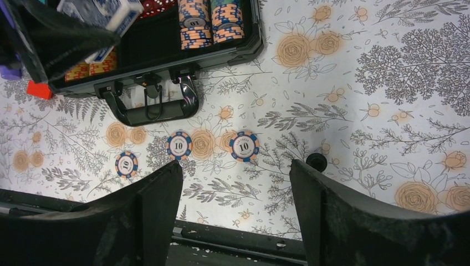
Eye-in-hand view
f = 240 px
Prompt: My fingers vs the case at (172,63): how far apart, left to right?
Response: 79 mm left

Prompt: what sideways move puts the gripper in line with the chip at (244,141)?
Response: 9 mm right

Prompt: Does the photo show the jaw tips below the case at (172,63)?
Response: yes

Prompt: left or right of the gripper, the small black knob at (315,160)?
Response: right

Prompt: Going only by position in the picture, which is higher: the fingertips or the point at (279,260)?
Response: the fingertips

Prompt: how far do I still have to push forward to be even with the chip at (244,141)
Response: 112 mm

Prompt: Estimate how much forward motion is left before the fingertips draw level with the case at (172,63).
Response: 172 mm

